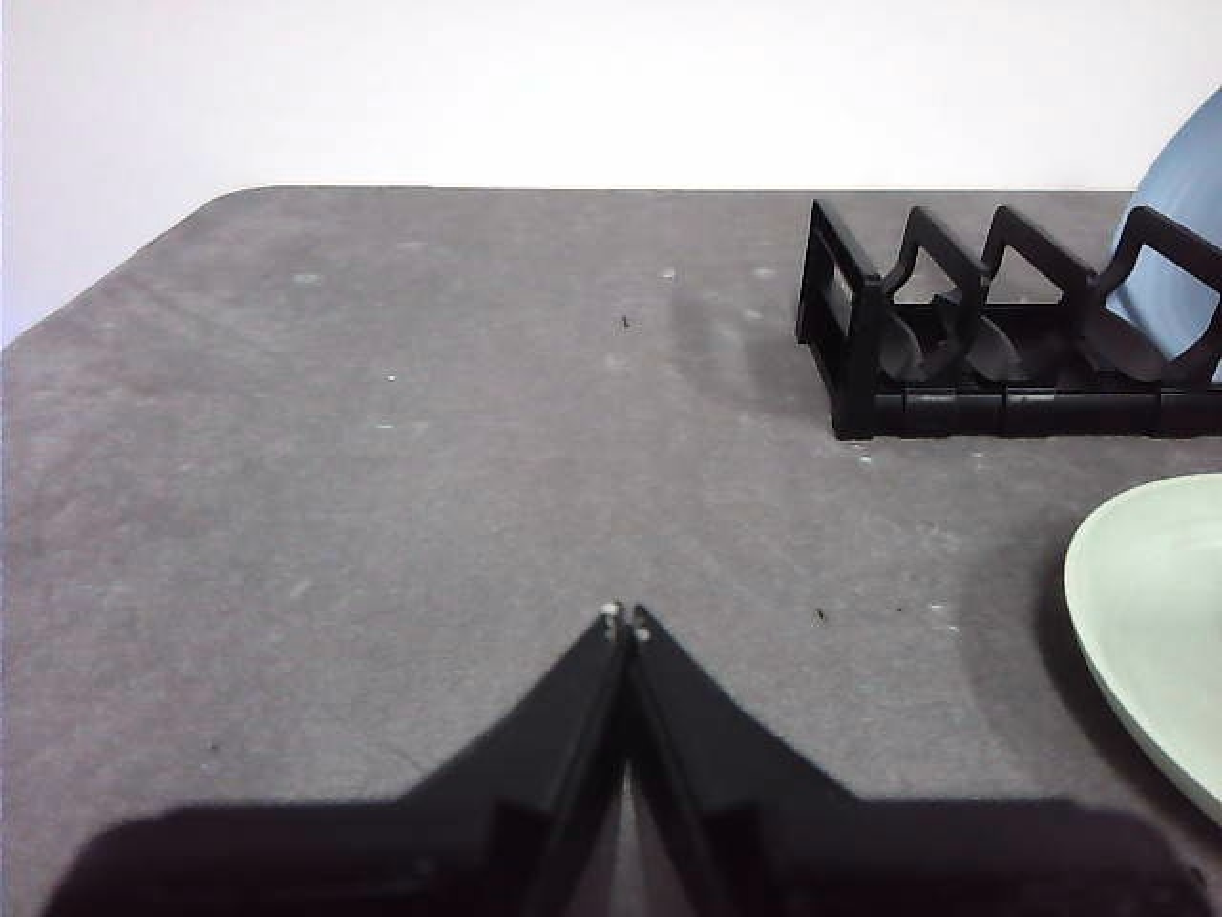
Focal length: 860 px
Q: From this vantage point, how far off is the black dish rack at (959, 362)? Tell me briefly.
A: 397 mm from the camera.
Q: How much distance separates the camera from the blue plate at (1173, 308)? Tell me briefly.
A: The blue plate at (1173, 308) sits about 462 mm away.
